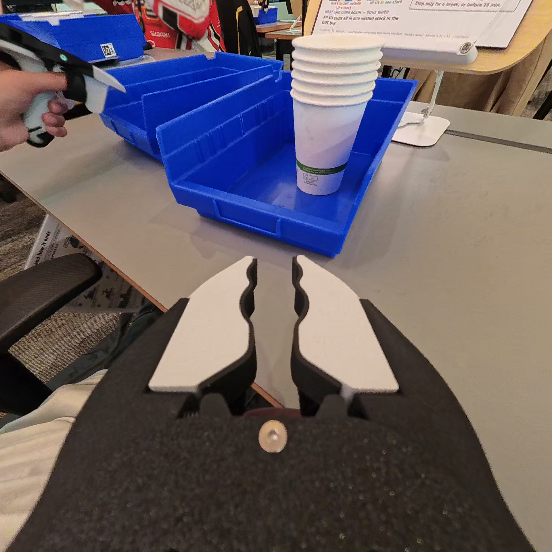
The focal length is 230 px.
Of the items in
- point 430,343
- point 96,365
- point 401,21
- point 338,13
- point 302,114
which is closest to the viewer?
point 430,343

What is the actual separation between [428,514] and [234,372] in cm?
4.9

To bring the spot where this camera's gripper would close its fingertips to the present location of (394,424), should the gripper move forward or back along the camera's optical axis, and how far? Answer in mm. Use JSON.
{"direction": "back", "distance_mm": 88}

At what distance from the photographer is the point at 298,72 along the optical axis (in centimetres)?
23.6

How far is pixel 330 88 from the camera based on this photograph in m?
0.225

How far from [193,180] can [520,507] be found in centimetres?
37.3

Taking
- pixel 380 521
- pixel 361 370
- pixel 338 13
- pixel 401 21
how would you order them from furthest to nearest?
1. pixel 338 13
2. pixel 401 21
3. pixel 361 370
4. pixel 380 521

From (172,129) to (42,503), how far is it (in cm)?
28.5

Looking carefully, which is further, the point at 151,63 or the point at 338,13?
the point at 151,63

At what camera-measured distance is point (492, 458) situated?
142 mm

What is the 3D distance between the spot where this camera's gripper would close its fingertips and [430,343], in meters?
0.149

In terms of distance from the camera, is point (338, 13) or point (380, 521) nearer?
point (380, 521)

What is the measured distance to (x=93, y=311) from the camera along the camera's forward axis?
694 mm

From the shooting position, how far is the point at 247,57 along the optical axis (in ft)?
1.554

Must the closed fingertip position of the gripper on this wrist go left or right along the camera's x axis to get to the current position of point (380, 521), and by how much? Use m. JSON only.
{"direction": "right", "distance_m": 0.018}

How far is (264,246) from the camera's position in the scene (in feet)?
0.872

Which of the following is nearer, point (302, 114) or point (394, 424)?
point (394, 424)

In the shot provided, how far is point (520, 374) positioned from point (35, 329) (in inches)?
59.84

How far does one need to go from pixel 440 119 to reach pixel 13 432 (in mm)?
828

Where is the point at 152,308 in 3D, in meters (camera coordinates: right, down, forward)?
(-0.181, 0.047, 0.338)

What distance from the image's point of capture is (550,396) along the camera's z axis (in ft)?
0.532

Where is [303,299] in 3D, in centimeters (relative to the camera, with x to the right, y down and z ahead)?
(1.1, 1.0, 9.5)

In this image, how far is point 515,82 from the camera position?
3.814ft

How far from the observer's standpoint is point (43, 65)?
0.995ft

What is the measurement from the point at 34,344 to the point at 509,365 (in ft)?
4.797

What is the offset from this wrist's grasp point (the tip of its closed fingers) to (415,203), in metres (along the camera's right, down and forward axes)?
(0.189, -0.088, 0.168)

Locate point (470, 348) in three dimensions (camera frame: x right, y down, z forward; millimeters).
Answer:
(156, 58, 185)
